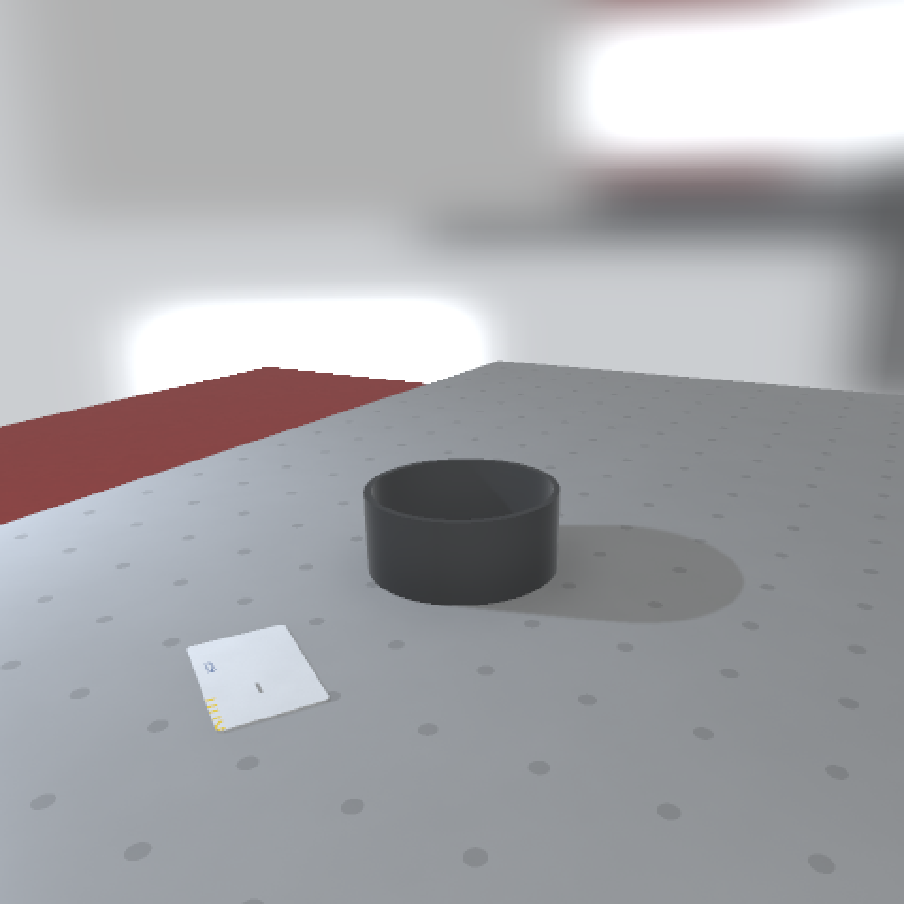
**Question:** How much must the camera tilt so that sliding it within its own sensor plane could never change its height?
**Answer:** 74°.

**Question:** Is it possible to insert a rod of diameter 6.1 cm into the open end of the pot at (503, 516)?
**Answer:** Yes.

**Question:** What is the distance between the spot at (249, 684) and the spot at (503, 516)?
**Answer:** 16.9 cm.

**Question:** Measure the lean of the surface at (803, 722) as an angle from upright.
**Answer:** 90°.

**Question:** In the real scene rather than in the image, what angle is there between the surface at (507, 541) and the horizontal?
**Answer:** 90°.

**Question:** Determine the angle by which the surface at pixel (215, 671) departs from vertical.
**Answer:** 90°.

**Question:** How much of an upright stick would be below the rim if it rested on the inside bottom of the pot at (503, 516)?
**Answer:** 5.2 cm.

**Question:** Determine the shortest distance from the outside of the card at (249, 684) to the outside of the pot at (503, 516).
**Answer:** 7.0 cm.

